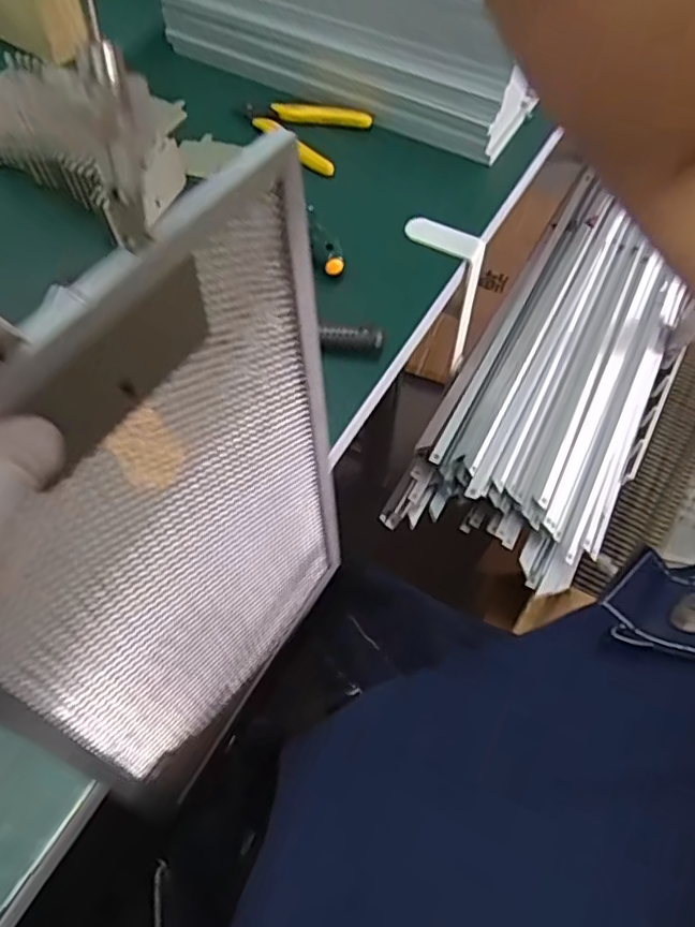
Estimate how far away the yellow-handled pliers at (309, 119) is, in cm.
59.2
